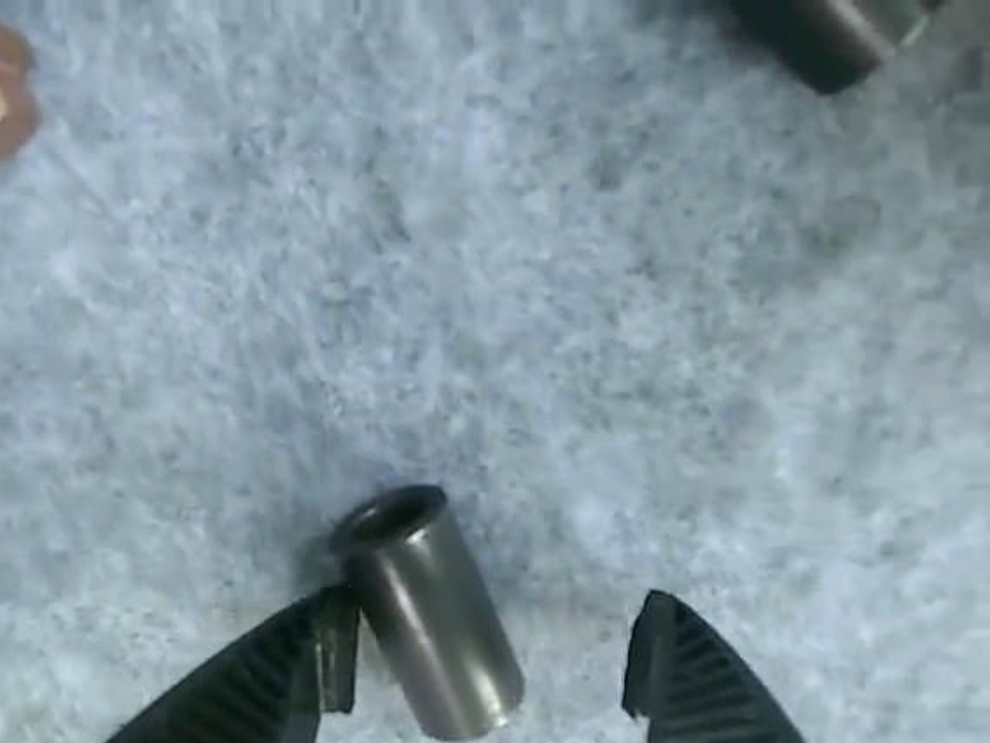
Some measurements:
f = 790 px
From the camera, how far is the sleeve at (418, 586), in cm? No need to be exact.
11

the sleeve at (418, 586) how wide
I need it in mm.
18

